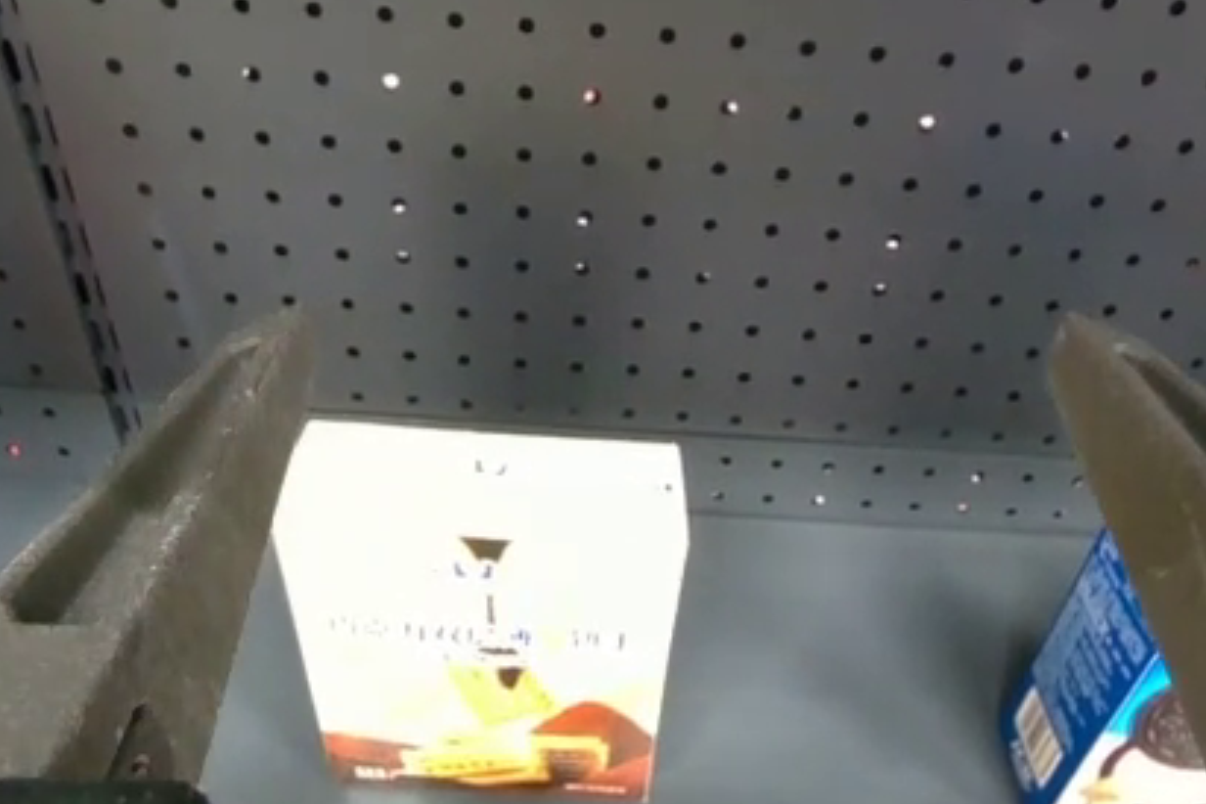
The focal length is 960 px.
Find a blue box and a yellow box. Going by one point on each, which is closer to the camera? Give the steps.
Blue box: pixel (1125, 705), depth ≈ 32.4 cm
Yellow box: pixel (479, 611), depth ≈ 29.4 cm
Comparison: 29.4 < 32.4
Answer: yellow box
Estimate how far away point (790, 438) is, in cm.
46.0
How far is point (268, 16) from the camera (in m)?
0.334
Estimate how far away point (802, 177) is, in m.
0.373
